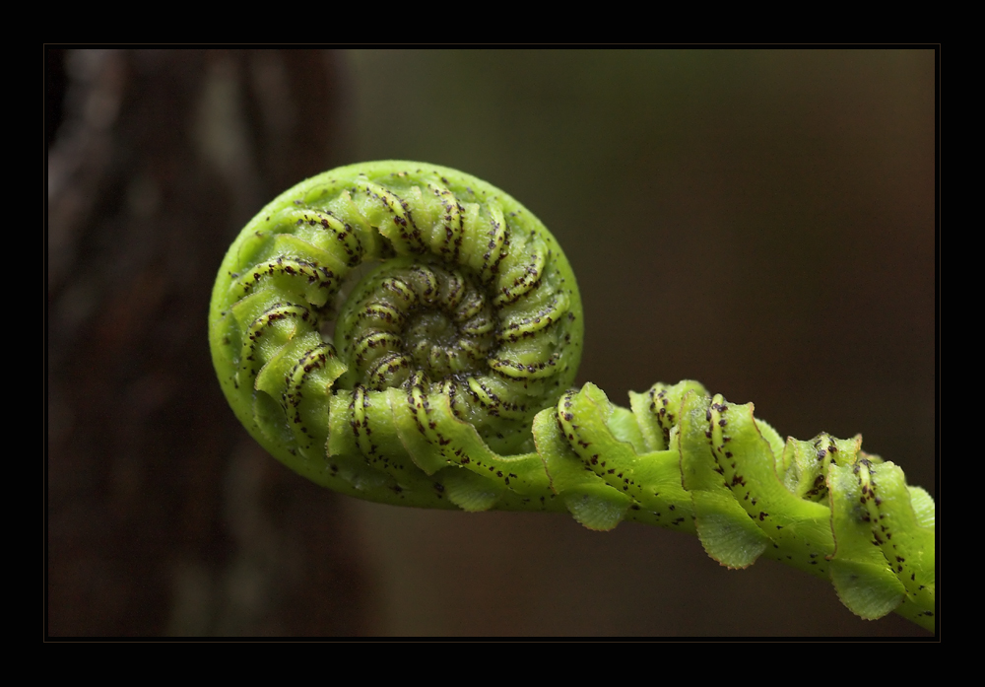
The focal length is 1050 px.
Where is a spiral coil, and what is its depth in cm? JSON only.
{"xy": [510, 398], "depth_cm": 6.1}
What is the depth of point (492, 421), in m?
0.061
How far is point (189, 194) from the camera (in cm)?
8.7
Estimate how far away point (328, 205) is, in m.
0.062
